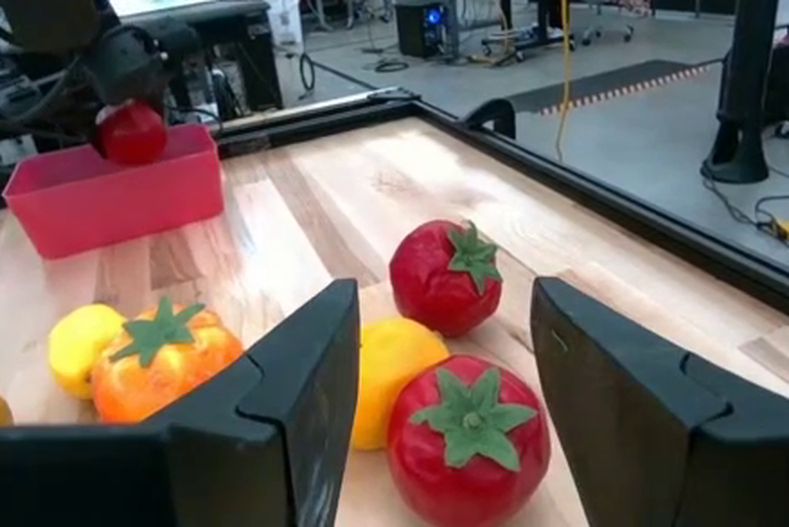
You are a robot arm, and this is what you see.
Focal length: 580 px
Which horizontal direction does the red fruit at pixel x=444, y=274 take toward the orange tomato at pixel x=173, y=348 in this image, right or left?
left
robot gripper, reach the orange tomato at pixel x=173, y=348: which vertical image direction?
down
